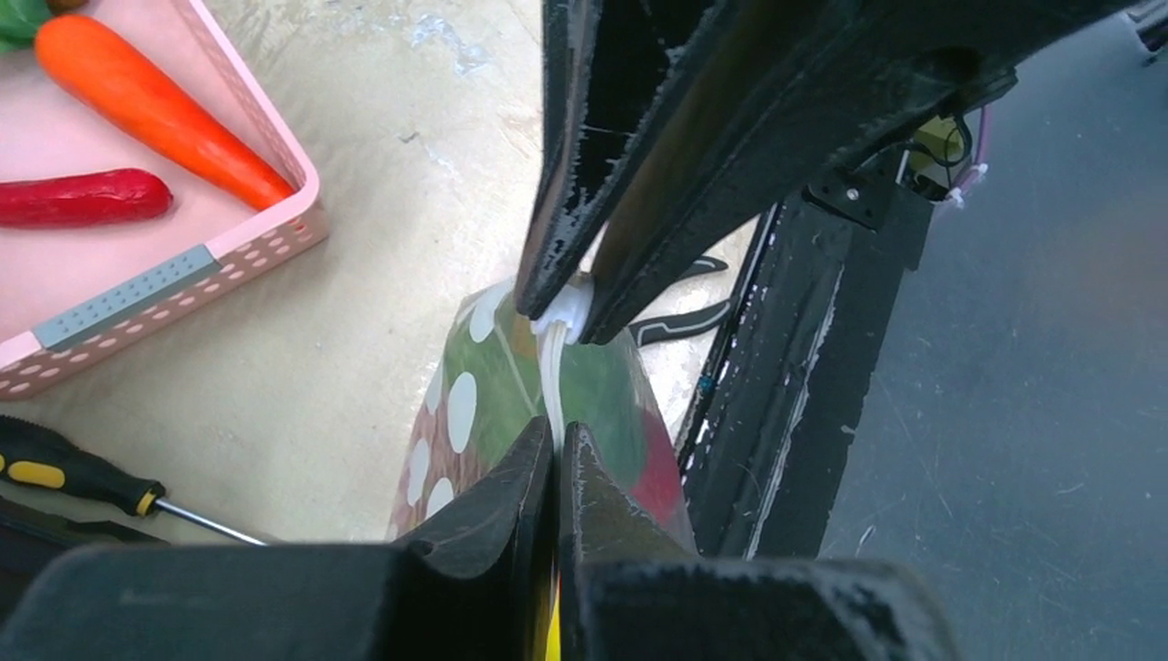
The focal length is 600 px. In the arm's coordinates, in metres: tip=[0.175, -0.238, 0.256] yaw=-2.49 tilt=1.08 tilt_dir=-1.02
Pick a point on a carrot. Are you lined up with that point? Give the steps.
Carrot: at (95, 65)
Going straight down, the gripper lands at: (507, 458)
Offset right in the picture ≈ -0.243 m
Offset up in the picture ≈ 0.214 m
Picture right, in the arm's axes = (cos(yaw), sin(yaw)) = (cos(-2.49), sin(-2.49)) = (-0.795, -0.606)
Picture up, in the arm's axes = (-sin(yaw), cos(yaw)) = (0.606, -0.795)
Move = offset right × picture right + offset up × picture up = -0.243 × (-0.795, -0.606) + 0.214 × (0.606, -0.795) = (0.323, -0.023) m
New position = tip + move = (0.175, -0.238) + (0.323, -0.023) = (0.498, -0.261) m
Length of the move = √(0.323² + (-0.023)²) = 0.324 m
Lined up (within 0.02 m)? 0.324 ≥ 0.02, so no
